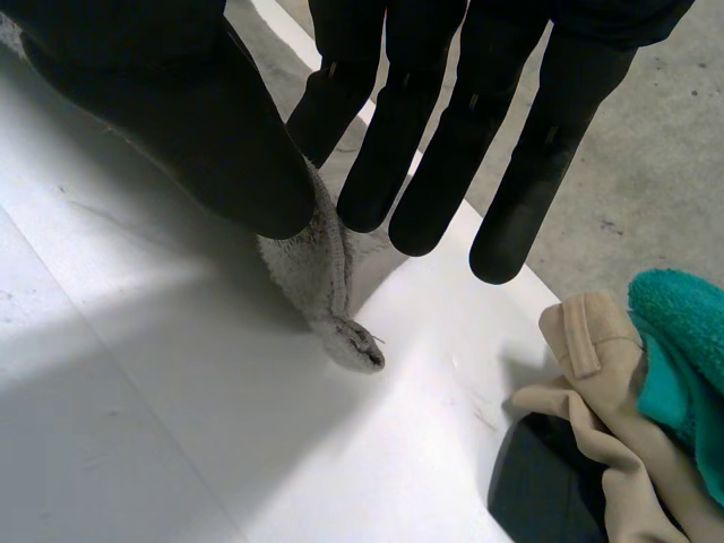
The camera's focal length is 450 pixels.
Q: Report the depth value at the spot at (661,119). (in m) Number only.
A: 0.497
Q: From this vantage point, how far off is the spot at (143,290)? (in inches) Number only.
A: 7.1
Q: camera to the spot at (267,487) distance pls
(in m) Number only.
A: 0.164
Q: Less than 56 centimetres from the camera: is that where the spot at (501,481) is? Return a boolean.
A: True
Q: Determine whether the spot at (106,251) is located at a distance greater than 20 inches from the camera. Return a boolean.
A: False
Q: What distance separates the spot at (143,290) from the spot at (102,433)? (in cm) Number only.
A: 5.9
